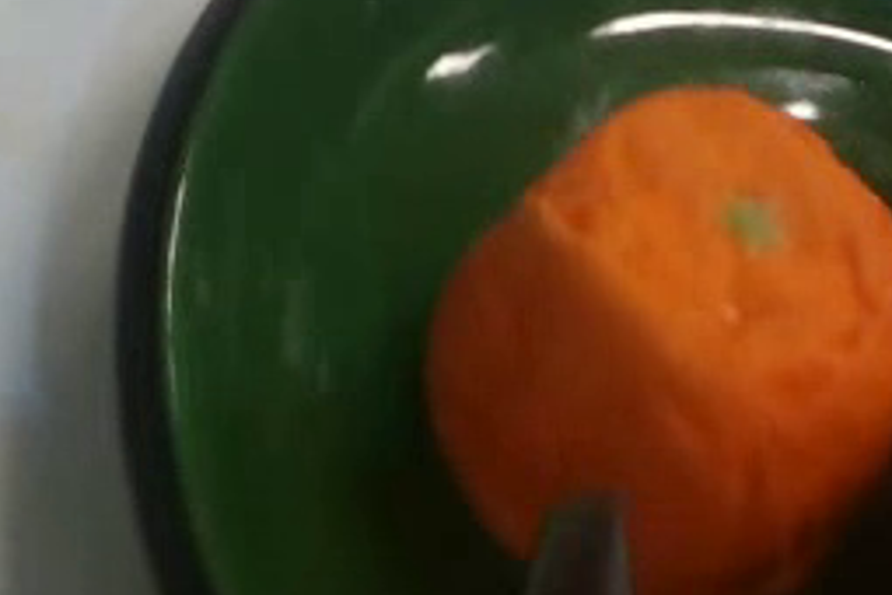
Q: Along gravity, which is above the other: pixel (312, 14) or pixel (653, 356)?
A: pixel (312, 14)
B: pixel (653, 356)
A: B
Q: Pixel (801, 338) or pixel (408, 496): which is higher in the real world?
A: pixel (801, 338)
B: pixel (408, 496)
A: A
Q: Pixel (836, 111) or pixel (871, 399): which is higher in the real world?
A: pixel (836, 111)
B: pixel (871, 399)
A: B
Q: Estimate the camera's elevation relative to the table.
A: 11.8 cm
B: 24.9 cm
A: B
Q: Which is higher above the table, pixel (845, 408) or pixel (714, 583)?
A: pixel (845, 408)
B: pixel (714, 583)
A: A
